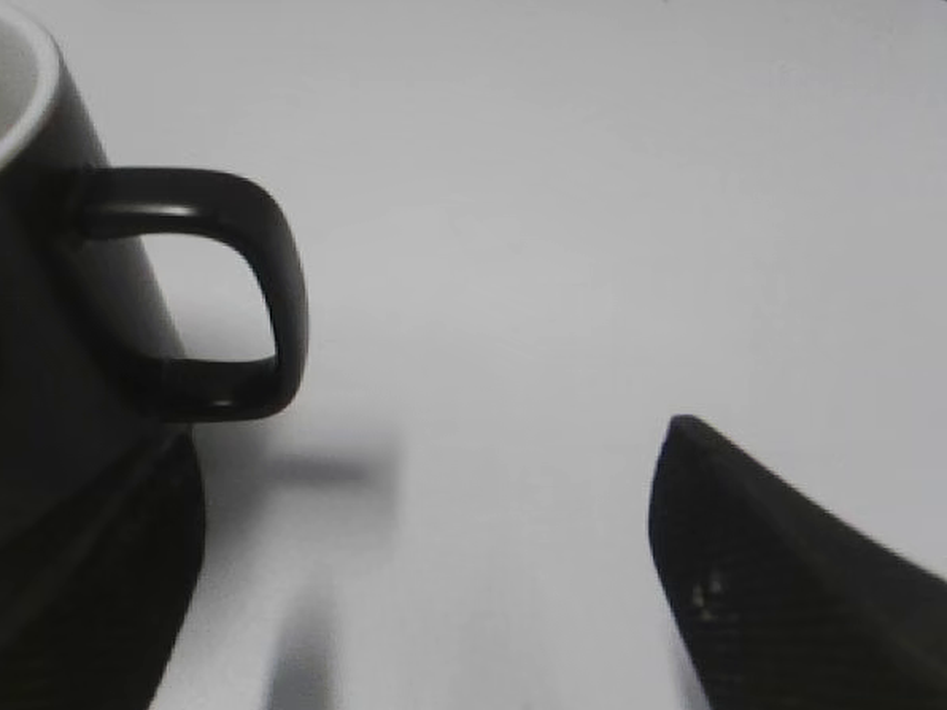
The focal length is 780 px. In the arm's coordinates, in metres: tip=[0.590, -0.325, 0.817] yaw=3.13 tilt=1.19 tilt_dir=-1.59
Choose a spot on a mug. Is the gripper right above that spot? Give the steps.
Mug: at (3, 320)
Going straight down, the gripper lands at: (429, 607)
Gap right in the image ~ -0.062 m
Gap up in the image ~ 0.014 m
Image right, in the arm's axes = (cos(yaw), sin(yaw)) = (cos(3.13), sin(3.13)) = (-1.000, 0.012)
Image up, in the arm's axes = (-sin(yaw), cos(yaw)) = (-0.012, -1.000)
Move = gap right * image right + gap up * image up = -0.062 * (-1.000, 0.012) + 0.014 * (-0.012, -1.000) = (0.062, -0.015) m
New position = tip + move = (0.590, -0.325) + (0.062, -0.015) = (0.652, -0.340) m
Distance to move = sqrt(0.062**2 + (-0.015)**2) = 0.064 m
Lined up (within 0.02 m)? 0.064 >= 0.02, so no
